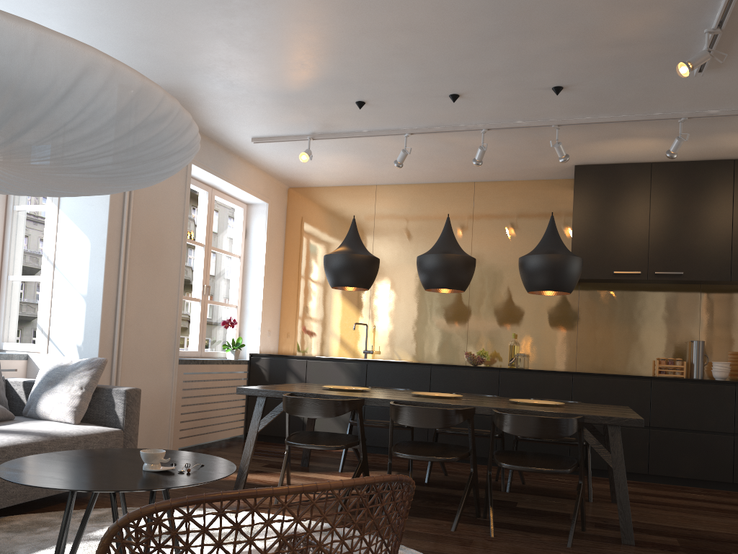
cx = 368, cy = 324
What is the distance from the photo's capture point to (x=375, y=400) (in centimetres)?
394

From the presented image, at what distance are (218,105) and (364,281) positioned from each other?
1822 millimetres

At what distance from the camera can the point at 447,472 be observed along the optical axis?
5.31 m

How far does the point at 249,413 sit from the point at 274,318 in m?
1.15

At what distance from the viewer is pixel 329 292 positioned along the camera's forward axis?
23.1 feet

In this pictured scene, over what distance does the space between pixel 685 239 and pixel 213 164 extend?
423 cm

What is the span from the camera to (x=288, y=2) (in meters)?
3.39

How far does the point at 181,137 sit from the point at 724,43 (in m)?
3.20

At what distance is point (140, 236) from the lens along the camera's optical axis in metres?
4.88

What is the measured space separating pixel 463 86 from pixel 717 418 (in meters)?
3.34

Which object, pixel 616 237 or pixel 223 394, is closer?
pixel 616 237

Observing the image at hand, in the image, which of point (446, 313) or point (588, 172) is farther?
point (446, 313)

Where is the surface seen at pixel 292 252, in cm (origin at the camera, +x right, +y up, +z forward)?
(-86, 82, 722)

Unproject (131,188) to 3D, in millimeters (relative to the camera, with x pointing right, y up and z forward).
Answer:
(-843, 484, 2263)

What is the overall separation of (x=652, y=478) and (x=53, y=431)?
4553 millimetres

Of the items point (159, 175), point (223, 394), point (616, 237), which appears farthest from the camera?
point (223, 394)

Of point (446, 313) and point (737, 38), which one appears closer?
point (737, 38)

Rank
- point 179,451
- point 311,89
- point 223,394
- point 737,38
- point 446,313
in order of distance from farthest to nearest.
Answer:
1. point 446,313
2. point 223,394
3. point 311,89
4. point 737,38
5. point 179,451

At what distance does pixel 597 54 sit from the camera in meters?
3.77

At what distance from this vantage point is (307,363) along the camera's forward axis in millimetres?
6322

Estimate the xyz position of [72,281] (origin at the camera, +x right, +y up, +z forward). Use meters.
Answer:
(-2.15, 0.31, 4.61)

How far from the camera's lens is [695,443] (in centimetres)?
522

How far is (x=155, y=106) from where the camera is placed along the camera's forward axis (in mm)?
1725
